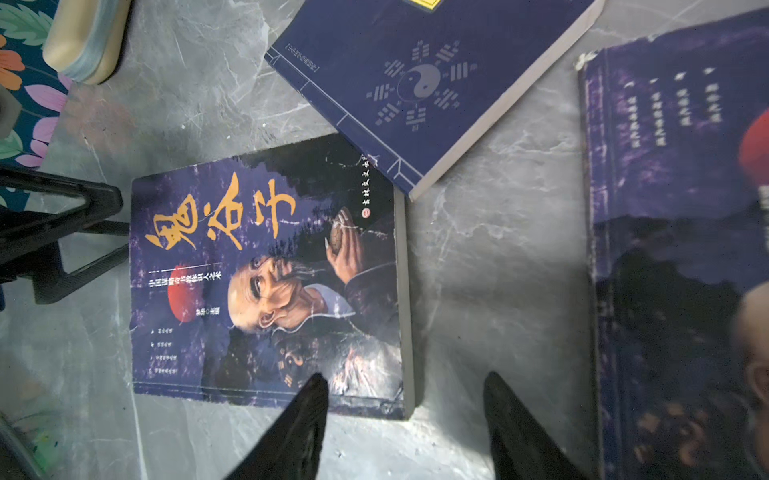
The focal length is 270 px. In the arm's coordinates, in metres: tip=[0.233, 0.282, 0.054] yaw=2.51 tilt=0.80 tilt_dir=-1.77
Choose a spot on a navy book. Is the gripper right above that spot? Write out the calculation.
Navy book: pixel (412, 72)
Spot straight below the gripper: (435, 360)
Offset right in the image ≈ -0.002 m
Offset up in the image ≈ 0.145 m
Image right, in the arm's axes = (cos(yaw), sin(yaw)) = (cos(2.51), sin(2.51)) = (-0.807, 0.590)
Image up, in the arm's axes = (-sin(yaw), cos(yaw)) = (-0.590, -0.807)
Move = offset right × image right + offset up × image up = -0.002 × (-0.807, 0.590) + 0.145 × (-0.590, -0.807) = (-0.084, -0.118) m
Target = tip + move = (0.233, 0.282) + (-0.084, -0.118) = (0.149, 0.164) m
Distance to move = √((-0.084)² + (-0.118)²) = 0.145 m
Lined up (within 0.02 m)? 0.145 ≥ 0.02, so no
